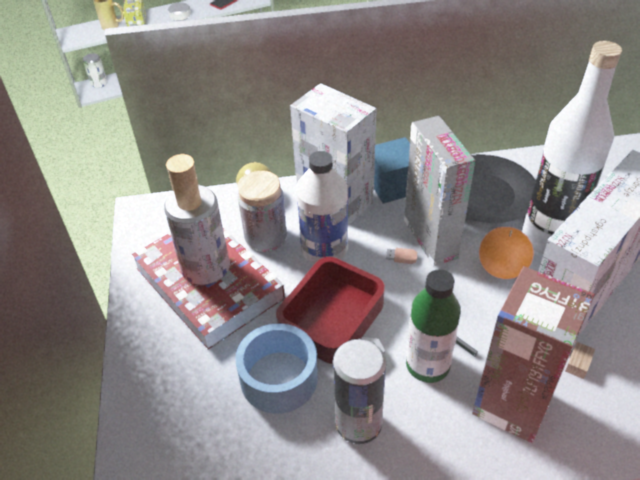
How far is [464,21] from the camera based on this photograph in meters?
1.28

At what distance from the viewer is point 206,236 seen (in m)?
0.83

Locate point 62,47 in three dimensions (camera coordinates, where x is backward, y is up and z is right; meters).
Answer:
(-2.490, 0.703, -0.941)

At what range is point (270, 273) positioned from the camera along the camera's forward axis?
0.90 m

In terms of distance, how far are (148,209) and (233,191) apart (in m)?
0.13

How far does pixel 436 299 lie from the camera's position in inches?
28.42

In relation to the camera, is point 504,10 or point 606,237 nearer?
point 606,237

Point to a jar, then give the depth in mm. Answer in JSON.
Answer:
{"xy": [262, 211], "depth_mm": 904}

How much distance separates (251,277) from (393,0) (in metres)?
0.64

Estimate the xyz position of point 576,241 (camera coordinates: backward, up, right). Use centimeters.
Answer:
(-74.1, -0.2, 27.9)

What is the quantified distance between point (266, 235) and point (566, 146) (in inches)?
15.85

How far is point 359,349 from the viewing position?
691mm

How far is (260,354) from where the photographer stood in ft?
2.76

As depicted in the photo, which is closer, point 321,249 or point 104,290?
point 321,249

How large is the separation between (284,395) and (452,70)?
2.743ft

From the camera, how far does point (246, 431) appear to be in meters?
0.78

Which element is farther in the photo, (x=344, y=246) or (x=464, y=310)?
(x=344, y=246)

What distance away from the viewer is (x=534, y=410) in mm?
714
